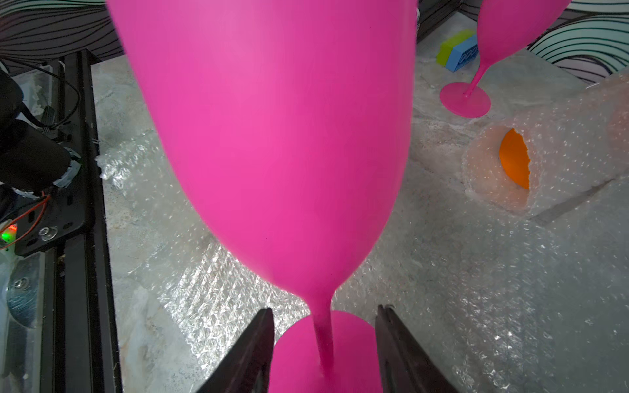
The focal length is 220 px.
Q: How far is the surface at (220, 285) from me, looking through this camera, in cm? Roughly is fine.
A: 22 cm
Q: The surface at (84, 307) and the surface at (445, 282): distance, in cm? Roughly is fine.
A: 36 cm
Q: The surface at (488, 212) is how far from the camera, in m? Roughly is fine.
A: 0.26 m
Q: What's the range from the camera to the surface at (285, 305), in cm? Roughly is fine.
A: 21 cm
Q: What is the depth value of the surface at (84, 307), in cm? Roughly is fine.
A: 22 cm
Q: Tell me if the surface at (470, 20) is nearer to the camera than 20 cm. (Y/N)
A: N
